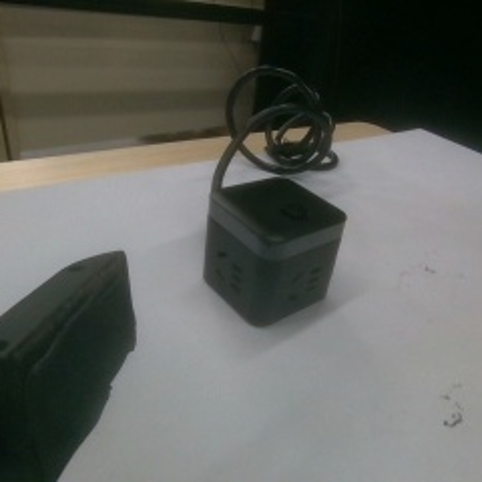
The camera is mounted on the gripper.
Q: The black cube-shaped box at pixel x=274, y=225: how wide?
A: 0.071 m.
